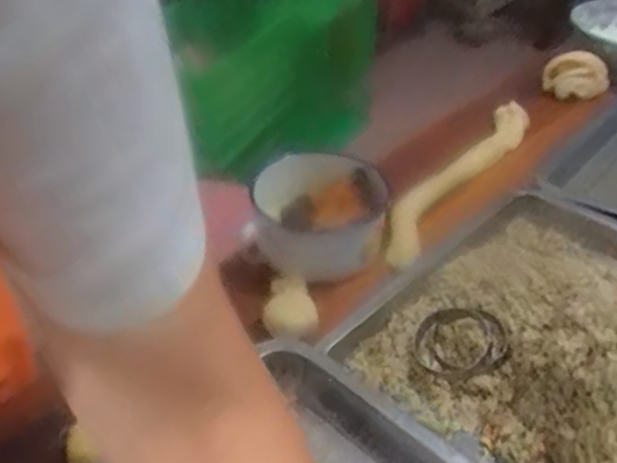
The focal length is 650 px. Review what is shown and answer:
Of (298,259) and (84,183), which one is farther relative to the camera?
(298,259)

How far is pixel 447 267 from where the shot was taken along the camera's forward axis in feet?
2.21

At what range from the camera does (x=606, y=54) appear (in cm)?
110.4

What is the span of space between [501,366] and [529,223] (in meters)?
0.26

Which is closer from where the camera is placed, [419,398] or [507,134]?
[419,398]

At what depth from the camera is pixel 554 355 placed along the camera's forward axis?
53.1 cm

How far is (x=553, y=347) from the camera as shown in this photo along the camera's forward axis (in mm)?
537

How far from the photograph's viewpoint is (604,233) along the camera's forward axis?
776 mm

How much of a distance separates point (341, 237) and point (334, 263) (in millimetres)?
30

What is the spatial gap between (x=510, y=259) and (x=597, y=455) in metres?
0.28

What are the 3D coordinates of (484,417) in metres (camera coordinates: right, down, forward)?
(0.150, 0.159, 0.552)

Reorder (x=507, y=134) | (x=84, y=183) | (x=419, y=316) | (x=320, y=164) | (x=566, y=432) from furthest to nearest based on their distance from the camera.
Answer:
(x=507, y=134) > (x=320, y=164) > (x=419, y=316) > (x=566, y=432) > (x=84, y=183)

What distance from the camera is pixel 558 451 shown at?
50.5 cm

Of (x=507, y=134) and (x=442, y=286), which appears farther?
(x=507, y=134)

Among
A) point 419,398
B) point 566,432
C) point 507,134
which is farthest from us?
point 507,134

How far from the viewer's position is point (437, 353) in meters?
0.58

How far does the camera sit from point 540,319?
1.873 feet

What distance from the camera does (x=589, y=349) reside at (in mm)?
507

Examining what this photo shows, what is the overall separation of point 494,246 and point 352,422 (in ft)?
1.15

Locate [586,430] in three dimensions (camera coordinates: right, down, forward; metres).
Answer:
(0.213, 0.153, 0.494)

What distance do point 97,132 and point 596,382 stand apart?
431mm

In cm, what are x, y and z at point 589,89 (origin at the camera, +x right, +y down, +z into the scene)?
(46.7, -23.6, 108.0)

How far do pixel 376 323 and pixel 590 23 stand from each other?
33.57 inches
